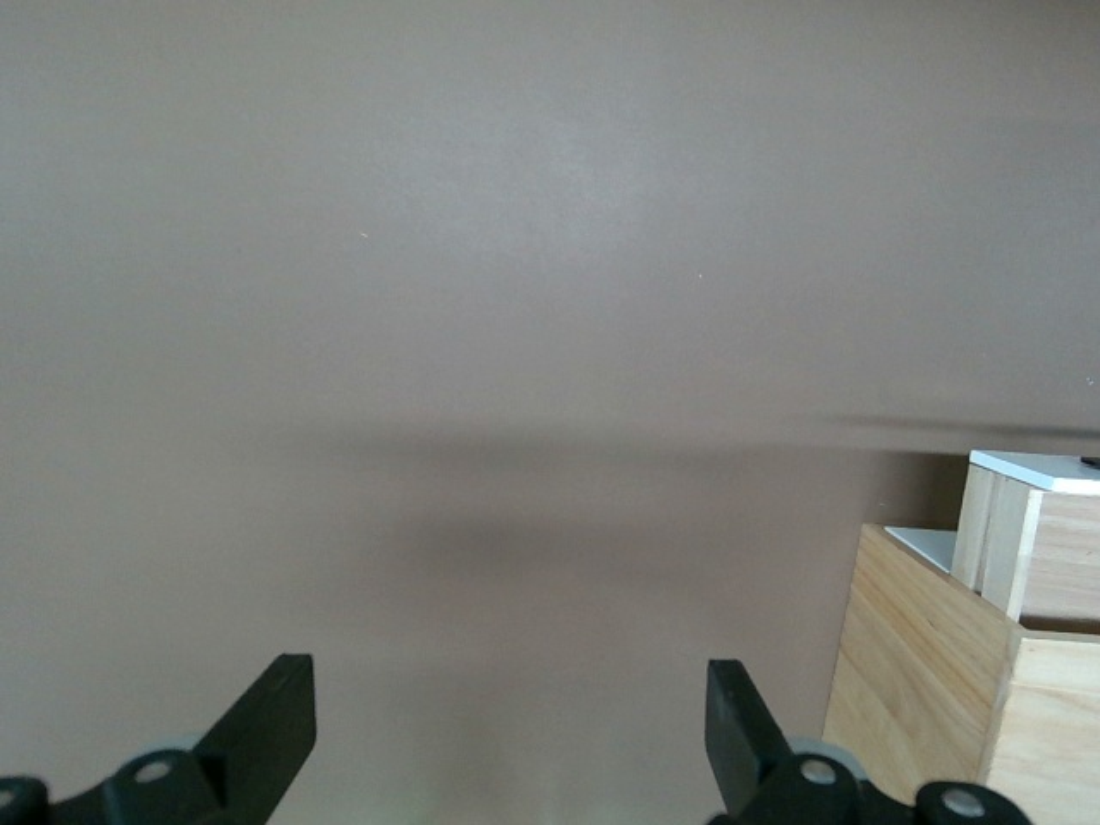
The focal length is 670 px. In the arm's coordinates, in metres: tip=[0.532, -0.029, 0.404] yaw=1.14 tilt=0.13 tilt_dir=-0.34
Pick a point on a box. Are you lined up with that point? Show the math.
Box: at (937, 696)
Going straight down, the gripper lands at: (537, 390)
Error right in the picture ≈ 0.282 m
Error up in the picture ≈ -0.202 m
Picture right, in the arm's axes = (cos(yaw), sin(yaw)) = (cos(1.14), sin(1.14)) = (0.418, 0.909)
Picture up, in the arm's axes = (-sin(yaw), cos(yaw)) = (-0.909, 0.418)
Move = error right × picture right + error up × picture up = 0.282 × (0.418, 0.909) + (-0.202) × (-0.909, 0.418) = (0.301, 0.172) m
Goal = tip + move = (0.532, -0.029) + (0.301, 0.172) = (0.833, 0.143) m
Length of the move = √(0.301² + 0.172²) = 0.347 m
Lined up (within 0.02 m)? 0.347 ≥ 0.02, so no
